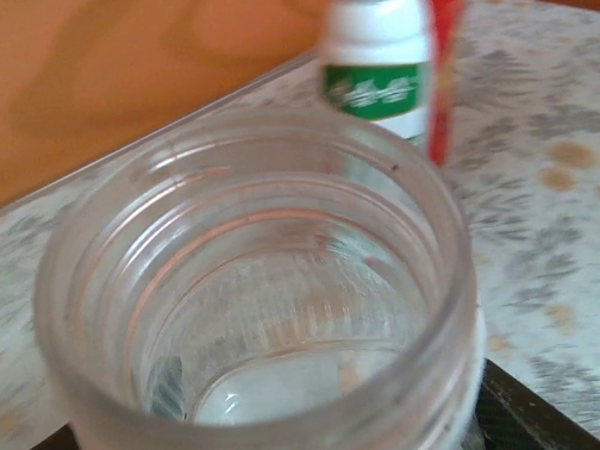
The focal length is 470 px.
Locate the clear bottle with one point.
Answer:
(257,317)

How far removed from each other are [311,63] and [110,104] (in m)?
0.237

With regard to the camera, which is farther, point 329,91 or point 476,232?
point 476,232

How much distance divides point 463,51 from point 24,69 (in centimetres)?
47.0

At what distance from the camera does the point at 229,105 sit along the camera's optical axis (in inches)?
19.96

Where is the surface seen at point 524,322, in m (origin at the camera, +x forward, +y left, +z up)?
(0.276, -0.136, -0.059)

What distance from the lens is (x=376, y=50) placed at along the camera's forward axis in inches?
7.98

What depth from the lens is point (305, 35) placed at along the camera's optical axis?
24.16 inches

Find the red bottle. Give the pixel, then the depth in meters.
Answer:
(443, 5), 0.274 meters

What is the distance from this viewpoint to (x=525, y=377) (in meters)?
0.250

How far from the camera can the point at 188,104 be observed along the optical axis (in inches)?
20.87

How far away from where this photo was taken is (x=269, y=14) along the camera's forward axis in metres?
0.559

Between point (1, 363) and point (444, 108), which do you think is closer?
point (1, 363)

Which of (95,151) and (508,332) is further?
(95,151)

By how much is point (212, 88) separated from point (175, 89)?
0.049 metres

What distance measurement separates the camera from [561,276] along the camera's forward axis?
29.8cm

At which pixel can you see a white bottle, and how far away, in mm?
(379, 73), 208 mm

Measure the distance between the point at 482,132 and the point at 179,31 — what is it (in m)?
0.325

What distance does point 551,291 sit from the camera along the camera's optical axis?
0.291 meters

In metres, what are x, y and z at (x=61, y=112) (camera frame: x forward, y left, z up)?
(0.437, 0.224, 0.105)
